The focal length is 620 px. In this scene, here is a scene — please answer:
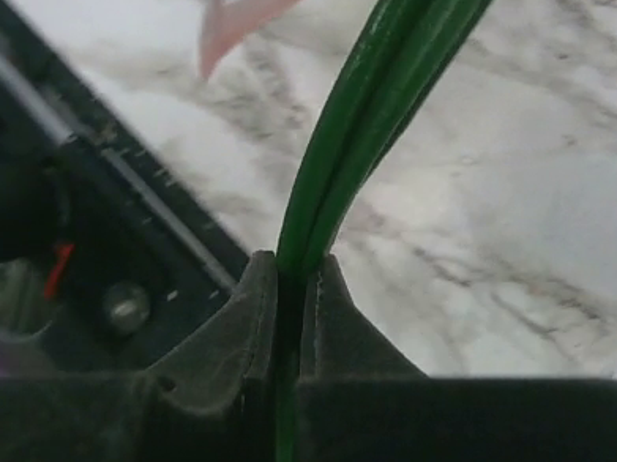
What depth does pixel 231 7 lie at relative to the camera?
0.316 metres

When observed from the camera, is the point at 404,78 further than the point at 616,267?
No

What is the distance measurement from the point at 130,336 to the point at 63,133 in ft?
0.423

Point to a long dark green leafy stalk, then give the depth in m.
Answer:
(434, 0), 0.099 m

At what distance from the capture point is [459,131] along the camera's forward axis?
0.278m

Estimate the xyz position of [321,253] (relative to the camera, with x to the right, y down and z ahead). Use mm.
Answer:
(3, 4, 125)

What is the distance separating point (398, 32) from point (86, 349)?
13.40 inches

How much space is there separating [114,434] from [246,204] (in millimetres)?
298

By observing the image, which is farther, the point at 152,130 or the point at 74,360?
the point at 74,360

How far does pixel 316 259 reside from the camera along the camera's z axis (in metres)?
0.125

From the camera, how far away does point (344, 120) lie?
109 millimetres

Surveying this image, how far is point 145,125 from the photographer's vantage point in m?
0.350

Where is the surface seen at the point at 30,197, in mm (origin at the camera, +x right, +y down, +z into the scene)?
(-152, -18, 342)

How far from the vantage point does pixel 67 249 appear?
0.380 m

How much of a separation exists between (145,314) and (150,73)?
13.8 cm

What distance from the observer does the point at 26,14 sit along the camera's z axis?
0.375 m

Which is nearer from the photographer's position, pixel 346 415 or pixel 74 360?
pixel 346 415

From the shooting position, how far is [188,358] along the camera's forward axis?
0.285ft
